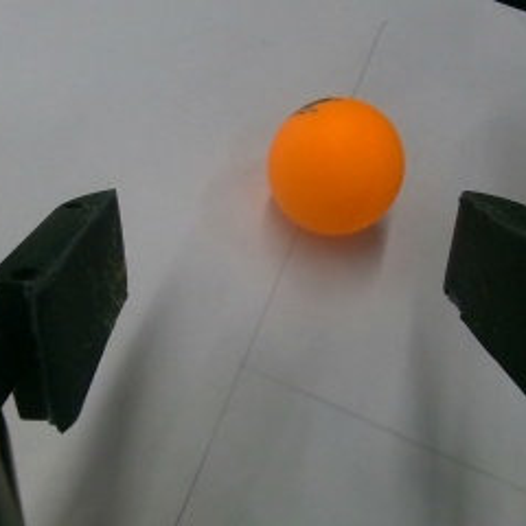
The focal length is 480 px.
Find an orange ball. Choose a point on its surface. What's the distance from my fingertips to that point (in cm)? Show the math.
Where the fingertips would meet: pixel (276, 242), depth: about 10.8 cm
Orange ball: pixel (336, 152), depth: about 12.6 cm
Forward = object depth - fingertip depth = 12.6 - 10.8 = 1.8 cm
Right of the fingertips: about 1.7 cm
Down from the fingertips: about -2.5 cm
Straight-line distance = sqrt(forward^2 + right^2 + down^2) = sqrt(1.8^2 + 1.7^2 + (-2.5)^2) = 3.5 cm
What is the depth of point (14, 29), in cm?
18.0
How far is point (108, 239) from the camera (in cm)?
9.3
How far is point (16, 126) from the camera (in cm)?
15.5
